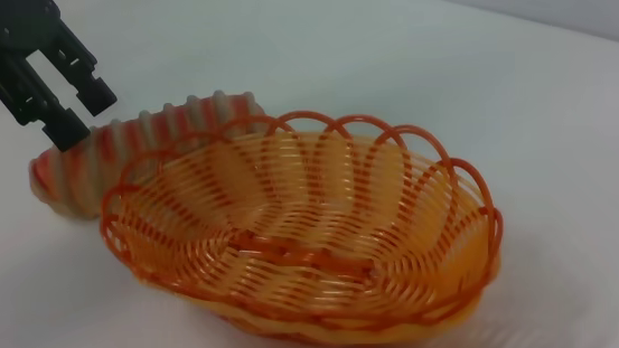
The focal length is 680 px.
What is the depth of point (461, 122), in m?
0.430
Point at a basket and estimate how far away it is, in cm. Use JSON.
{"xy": [299, 229], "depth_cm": 35.8}
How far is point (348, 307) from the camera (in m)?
0.305
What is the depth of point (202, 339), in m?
0.318
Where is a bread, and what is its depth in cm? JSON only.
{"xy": [134, 146], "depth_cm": 40.7}
